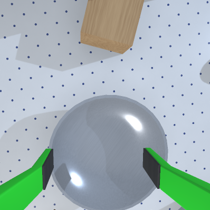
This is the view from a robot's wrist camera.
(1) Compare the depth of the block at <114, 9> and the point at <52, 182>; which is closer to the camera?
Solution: The block at <114, 9>
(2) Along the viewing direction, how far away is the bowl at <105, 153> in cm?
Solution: 17.8 cm
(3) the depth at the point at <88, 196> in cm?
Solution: 16.2 cm
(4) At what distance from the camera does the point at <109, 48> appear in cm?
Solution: 16.2 cm
